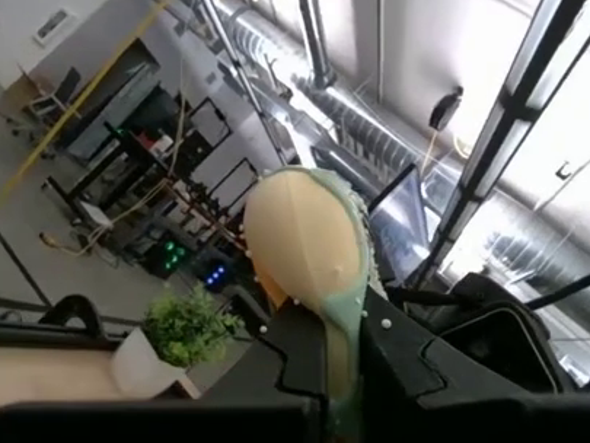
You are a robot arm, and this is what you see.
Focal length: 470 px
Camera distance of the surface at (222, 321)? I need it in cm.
64

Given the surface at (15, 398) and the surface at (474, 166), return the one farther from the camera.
surface at (474, 166)

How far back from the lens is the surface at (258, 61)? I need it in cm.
505

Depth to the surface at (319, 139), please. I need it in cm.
521

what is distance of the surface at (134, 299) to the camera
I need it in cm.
409

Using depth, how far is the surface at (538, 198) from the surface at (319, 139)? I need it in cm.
231

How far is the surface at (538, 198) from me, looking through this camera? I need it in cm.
377

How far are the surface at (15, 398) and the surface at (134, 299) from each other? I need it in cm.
387

